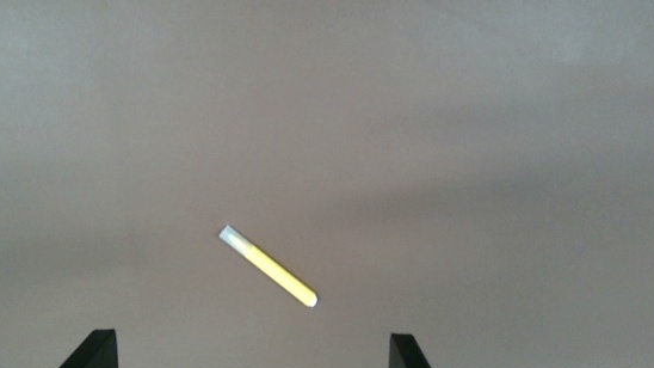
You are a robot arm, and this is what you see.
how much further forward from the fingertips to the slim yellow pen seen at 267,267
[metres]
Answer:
approximately 0.333 metres
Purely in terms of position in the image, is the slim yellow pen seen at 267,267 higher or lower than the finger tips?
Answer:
higher
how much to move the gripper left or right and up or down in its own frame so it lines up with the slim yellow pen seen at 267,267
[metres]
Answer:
0.008 metres to the left and 0.081 metres down
